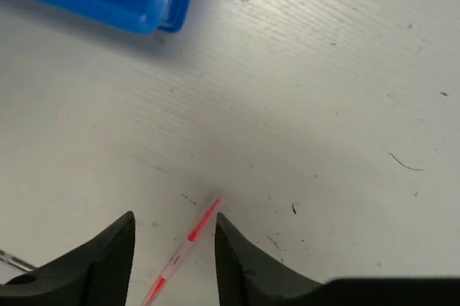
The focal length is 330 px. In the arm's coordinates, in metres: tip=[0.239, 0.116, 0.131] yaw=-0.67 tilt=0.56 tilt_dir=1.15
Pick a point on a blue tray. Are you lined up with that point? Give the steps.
Blue tray: pixel (163, 4)
Spot straight below the gripper: (204, 151)
Error right in the picture ≈ -0.011 m
Error up in the picture ≈ 0.092 m
Picture right, in the arm's axes = (cos(yaw), sin(yaw)) = (cos(-0.67), sin(-0.67)) = (0.784, -0.621)
Picture up, in the arm's axes = (-sin(yaw), cos(yaw)) = (0.621, 0.784)
Move = error right × picture right + error up × picture up = -0.011 × (0.784, -0.621) + 0.092 × (0.621, 0.784) = (0.049, 0.079) m
Target = tip + move = (0.239, 0.116) + (0.049, 0.079) = (0.288, 0.195) m
Distance to move = √(0.049² + 0.079²) = 0.093 m
Lined up (within 0.02 m)? 0.093 ≥ 0.02, so no
